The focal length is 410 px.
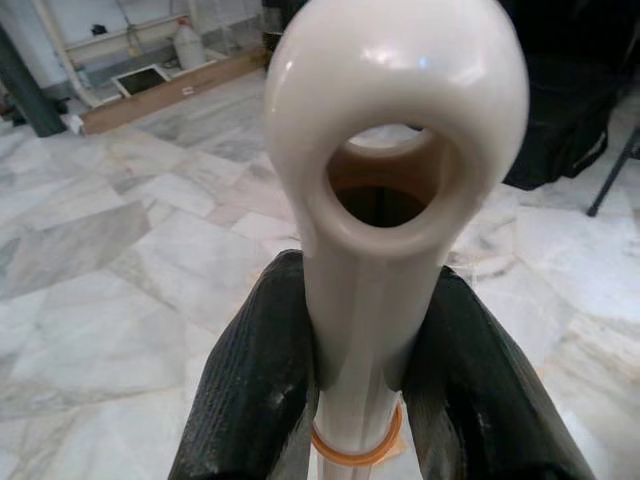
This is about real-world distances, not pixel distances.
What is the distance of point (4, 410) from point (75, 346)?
17.5 cm

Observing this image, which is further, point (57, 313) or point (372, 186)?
point (57, 313)

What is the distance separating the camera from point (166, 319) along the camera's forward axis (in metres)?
1.015

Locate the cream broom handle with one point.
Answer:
(381, 250)

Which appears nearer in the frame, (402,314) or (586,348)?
(402,314)

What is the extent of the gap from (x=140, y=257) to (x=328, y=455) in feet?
3.994

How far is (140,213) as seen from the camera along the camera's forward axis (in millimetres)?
1342

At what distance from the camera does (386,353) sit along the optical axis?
69mm

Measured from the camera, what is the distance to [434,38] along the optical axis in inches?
2.16

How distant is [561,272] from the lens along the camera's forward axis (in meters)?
1.028

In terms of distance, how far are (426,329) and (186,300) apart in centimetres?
106.4

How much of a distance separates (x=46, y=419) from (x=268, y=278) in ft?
3.423

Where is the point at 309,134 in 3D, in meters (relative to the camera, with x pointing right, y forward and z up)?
(-0.003, 0.063, 0.016)

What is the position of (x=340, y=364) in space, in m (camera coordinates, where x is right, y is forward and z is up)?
(0.003, 0.072, -0.022)

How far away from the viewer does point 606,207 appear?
119.2 centimetres

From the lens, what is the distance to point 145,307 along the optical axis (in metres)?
1.050

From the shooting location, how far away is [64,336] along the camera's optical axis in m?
1.002

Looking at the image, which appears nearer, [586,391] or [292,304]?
[292,304]
